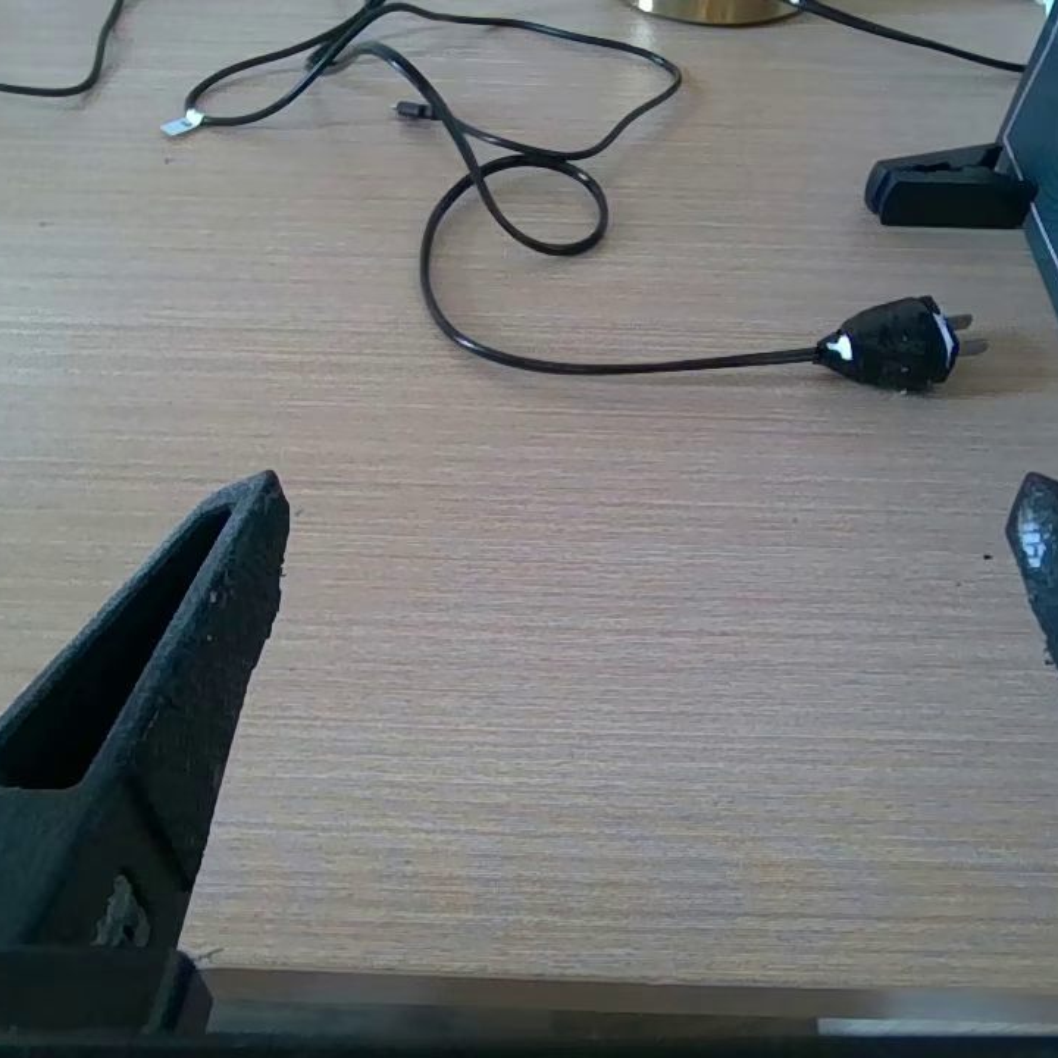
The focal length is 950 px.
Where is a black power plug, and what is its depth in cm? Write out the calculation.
Location: (895, 347)
Edges: (879, 306), (921, 390)
Size in pixels = √((921 − 879)² + (390 − 306)²) = 94 px
Real size ≈ 3.3 cm
Depth = focal length × real size / size in pixels = 950 × 3.3 / 94 = 33.4 cm
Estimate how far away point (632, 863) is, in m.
0.246
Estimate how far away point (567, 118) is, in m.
0.430
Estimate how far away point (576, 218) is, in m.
0.390
